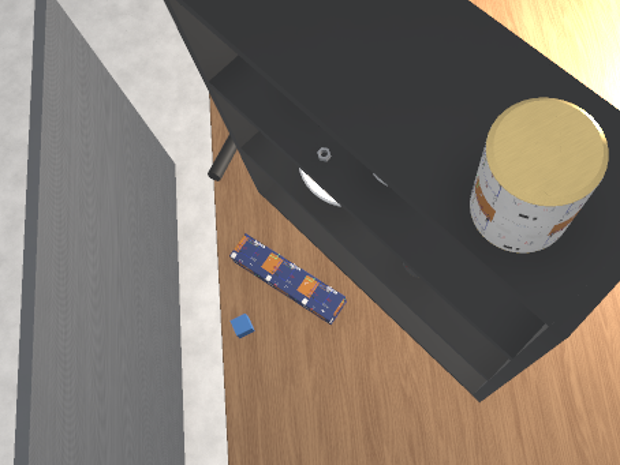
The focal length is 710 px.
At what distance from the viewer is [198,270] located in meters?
1.797

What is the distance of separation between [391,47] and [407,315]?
562 mm

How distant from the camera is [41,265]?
1.051m

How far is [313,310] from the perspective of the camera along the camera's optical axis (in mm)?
1071

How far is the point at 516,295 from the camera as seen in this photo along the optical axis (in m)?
0.530

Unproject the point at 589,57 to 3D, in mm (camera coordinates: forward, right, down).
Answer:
(1191, 470, -294)

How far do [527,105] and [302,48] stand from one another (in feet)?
0.747

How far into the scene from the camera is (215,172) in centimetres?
106.4

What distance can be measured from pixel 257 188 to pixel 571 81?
66.2 centimetres

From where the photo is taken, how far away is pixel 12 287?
1839 millimetres

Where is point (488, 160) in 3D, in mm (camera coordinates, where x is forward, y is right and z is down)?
(444, 111, -45)

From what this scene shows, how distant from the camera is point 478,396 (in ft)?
3.292

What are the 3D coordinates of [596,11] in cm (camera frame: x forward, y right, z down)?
(121.7, 49.2, -38.1)

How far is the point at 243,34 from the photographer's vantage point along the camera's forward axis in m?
0.618

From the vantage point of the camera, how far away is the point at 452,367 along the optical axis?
3.436 feet
